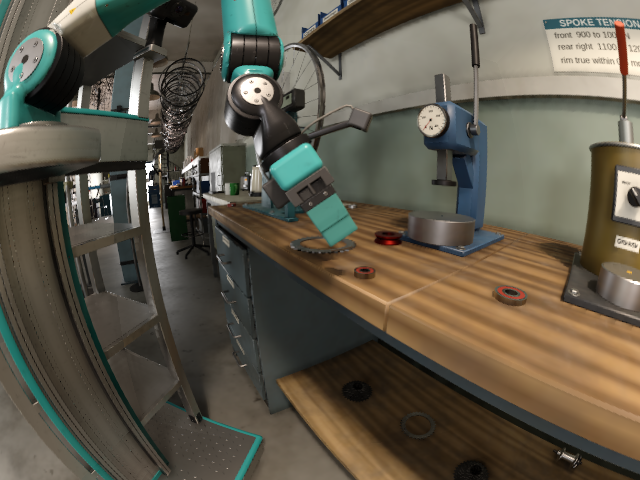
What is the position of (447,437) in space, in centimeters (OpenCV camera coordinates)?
(42.8, 66.2, 63.0)

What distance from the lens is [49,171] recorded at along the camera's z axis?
0.207m

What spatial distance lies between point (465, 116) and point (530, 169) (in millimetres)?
390

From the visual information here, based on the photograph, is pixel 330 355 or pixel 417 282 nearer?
pixel 417 282

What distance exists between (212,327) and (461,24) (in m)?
2.204

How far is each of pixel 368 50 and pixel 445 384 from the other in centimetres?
165.1

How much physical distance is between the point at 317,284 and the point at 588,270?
1.620 ft

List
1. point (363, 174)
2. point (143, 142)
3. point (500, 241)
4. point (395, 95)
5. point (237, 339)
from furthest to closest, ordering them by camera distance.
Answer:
point (363, 174)
point (237, 339)
point (395, 95)
point (500, 241)
point (143, 142)

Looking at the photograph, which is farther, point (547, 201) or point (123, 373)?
point (123, 373)

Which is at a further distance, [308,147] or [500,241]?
[500,241]

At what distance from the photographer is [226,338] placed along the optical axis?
157.8 centimetres

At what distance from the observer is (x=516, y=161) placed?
64.6cm

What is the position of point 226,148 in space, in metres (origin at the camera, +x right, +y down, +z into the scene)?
(-1.032, -1.010, 2.648)

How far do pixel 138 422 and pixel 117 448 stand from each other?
0.111 meters

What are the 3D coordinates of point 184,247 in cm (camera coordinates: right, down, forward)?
(-211.8, 11.7, 372.3)

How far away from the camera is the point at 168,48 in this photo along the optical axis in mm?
3369

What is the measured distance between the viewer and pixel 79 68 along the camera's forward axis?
0.201 m

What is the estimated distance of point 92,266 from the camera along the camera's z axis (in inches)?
27.02

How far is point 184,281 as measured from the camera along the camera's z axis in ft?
8.072

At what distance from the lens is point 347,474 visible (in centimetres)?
69.6

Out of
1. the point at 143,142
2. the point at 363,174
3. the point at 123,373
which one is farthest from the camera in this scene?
the point at 363,174

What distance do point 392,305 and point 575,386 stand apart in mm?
207

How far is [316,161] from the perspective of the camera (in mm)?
272
